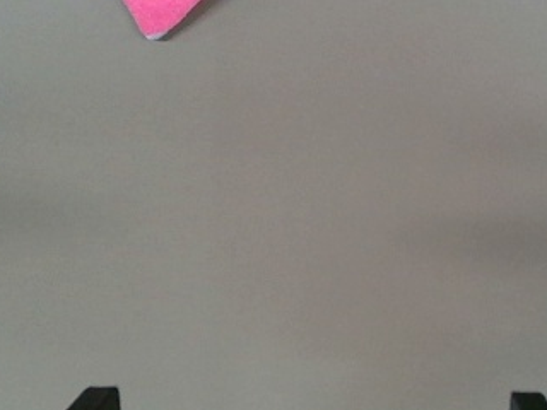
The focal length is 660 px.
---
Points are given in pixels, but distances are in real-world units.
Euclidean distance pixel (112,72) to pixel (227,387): 0.318m
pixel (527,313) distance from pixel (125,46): 0.435m
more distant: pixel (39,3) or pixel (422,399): Pixel (422,399)
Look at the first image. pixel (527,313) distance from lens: 0.609m
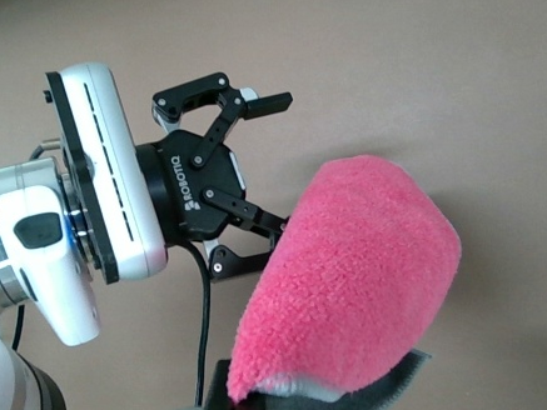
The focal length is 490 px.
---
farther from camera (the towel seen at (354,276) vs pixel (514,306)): Pixel (514,306)
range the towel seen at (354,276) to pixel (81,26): 0.672m
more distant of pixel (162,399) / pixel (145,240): Pixel (162,399)
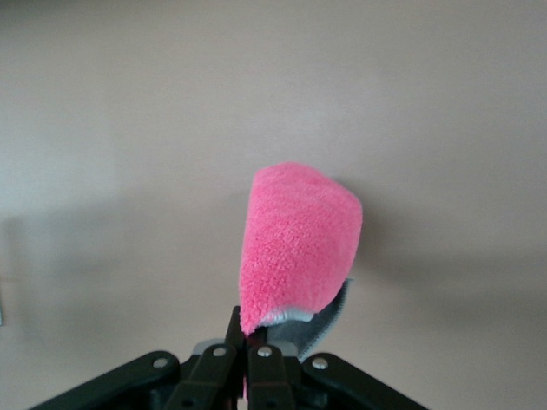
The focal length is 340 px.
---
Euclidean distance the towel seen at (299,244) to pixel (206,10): 0.486m
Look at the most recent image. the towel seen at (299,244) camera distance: 0.166m
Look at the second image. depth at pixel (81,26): 0.697m
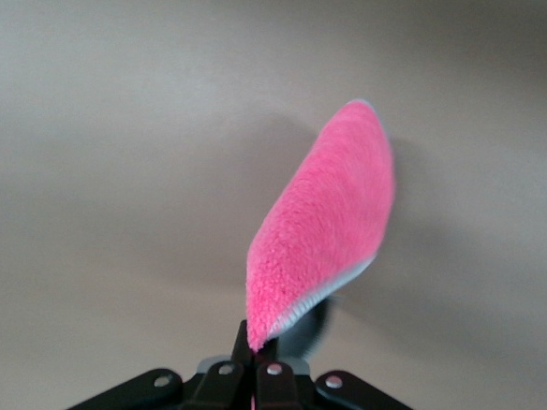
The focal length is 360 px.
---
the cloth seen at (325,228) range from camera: 0.188m
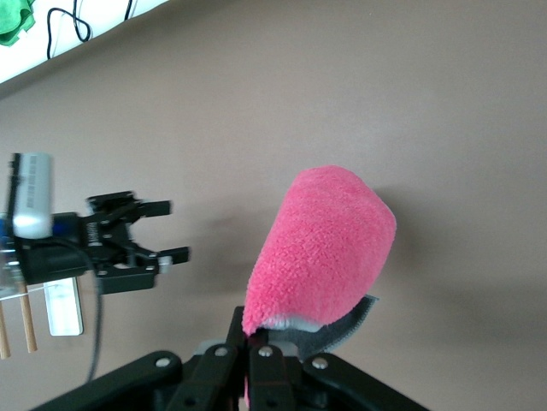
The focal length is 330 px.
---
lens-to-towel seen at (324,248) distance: 0.164m
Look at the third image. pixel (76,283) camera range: 0.636m
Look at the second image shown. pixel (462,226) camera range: 0.496m
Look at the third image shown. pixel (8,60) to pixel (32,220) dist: 0.307m
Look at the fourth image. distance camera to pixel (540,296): 0.360m
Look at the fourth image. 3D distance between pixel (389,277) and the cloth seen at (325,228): 0.226m
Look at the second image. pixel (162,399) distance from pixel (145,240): 0.432m
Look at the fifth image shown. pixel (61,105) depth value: 0.773m
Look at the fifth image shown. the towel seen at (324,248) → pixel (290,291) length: 0.032m
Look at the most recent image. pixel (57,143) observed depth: 0.783m
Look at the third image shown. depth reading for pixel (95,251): 0.616m
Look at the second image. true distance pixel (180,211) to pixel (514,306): 0.352m
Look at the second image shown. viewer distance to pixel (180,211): 0.324m
